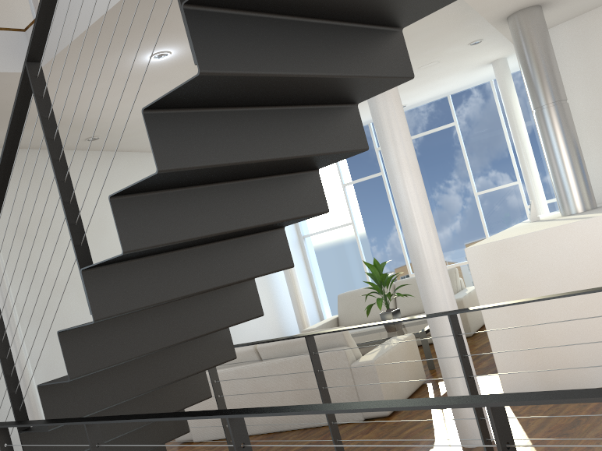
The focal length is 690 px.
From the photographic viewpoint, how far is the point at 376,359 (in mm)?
4011

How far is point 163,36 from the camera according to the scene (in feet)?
12.6

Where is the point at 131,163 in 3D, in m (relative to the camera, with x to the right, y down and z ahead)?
(-1.59, -0.58, 6.45)

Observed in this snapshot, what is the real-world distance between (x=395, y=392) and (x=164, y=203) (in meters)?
2.52

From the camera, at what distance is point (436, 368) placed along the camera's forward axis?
5.01 m

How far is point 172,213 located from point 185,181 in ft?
0.40

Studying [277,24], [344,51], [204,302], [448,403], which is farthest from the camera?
[204,302]

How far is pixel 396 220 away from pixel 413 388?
431 centimetres

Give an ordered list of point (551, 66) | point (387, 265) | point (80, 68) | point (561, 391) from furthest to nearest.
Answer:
point (387, 265)
point (551, 66)
point (80, 68)
point (561, 391)

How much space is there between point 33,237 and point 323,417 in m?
2.63

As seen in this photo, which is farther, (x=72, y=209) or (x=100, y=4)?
(x=100, y=4)

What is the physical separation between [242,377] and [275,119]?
262 centimetres

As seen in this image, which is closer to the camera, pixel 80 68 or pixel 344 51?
pixel 344 51

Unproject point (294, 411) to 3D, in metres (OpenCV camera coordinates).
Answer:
(-0.01, 0.40, 1.47)

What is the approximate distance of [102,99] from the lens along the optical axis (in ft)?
15.2

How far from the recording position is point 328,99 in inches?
88.2

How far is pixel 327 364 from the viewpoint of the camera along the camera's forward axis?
4.11 metres

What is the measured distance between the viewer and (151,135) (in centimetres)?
176

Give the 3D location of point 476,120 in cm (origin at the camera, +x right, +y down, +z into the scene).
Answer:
(201, -121, 807)

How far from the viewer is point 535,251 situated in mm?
3617

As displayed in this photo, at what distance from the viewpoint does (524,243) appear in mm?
3639

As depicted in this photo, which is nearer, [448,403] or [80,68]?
[448,403]

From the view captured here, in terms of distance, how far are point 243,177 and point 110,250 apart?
12.9 feet
